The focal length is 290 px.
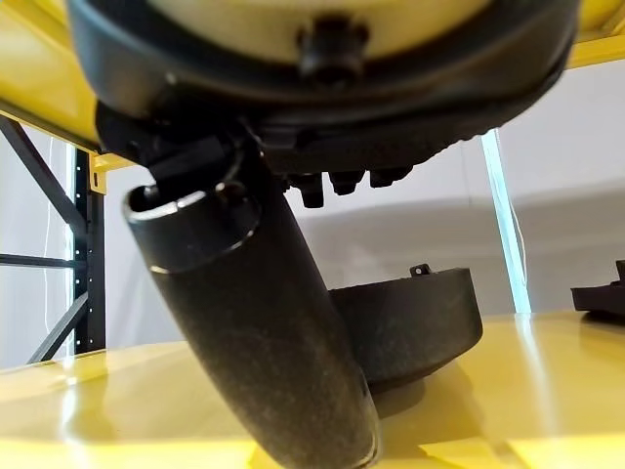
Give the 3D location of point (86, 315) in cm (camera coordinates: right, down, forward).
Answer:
(-42.9, 13.3, 56.4)

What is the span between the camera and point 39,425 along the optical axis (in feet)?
0.533

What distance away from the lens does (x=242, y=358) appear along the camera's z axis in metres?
0.059

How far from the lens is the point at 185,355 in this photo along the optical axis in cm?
35.0

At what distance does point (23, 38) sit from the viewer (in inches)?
12.86

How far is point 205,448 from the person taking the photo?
0.384 ft

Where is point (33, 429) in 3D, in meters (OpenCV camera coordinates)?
(-0.150, 0.100, 0.157)

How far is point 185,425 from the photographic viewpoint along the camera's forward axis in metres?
0.144

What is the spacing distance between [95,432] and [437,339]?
0.557 feet

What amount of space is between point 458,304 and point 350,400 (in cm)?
6.1

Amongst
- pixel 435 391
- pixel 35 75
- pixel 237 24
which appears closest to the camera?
pixel 237 24

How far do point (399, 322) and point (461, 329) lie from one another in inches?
1.08

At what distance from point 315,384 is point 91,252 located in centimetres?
67.4

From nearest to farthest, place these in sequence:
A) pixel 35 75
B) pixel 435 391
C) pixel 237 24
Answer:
pixel 237 24, pixel 435 391, pixel 35 75

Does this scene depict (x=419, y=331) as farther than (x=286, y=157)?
Yes

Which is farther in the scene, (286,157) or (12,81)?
(12,81)

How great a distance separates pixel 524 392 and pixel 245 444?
117mm

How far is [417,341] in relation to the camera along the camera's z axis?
98 millimetres

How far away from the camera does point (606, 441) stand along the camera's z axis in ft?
0.283

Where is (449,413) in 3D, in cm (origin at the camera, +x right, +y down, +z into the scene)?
(5.3, 6.5, 11.4)

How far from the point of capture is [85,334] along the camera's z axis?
1.839 feet

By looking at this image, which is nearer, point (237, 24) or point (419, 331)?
point (237, 24)
